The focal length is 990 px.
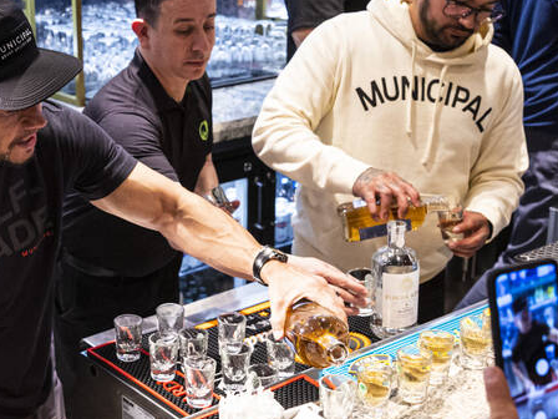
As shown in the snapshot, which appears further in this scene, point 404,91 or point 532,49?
point 532,49

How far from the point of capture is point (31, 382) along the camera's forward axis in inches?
85.6

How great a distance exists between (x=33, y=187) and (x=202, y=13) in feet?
3.16

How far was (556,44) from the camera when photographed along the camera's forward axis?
412cm

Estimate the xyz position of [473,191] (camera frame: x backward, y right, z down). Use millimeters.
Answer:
(-2911, 538, -52)

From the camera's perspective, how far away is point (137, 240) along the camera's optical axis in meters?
2.79

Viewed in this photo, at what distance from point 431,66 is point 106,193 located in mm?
1031

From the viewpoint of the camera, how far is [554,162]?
4.28 m

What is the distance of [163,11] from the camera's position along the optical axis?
2.79m

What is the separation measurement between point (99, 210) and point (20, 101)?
0.99 metres

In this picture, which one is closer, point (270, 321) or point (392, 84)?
point (270, 321)

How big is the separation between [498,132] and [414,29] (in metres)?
0.37

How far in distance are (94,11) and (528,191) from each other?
2.05 m

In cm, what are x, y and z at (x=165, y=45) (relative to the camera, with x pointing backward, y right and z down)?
(-282, -33, -47)

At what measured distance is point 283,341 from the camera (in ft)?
6.40

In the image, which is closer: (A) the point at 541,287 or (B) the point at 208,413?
(A) the point at 541,287

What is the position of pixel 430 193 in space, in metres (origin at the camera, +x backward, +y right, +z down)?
(-2.84, 0.41, -0.04)

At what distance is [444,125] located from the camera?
282cm

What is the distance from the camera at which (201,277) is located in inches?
170

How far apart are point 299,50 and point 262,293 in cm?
83

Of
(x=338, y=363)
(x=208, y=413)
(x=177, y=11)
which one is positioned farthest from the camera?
(x=177, y=11)

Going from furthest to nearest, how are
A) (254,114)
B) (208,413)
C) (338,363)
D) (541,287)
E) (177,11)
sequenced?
1. (254,114)
2. (177,11)
3. (338,363)
4. (208,413)
5. (541,287)

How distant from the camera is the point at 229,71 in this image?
456 centimetres
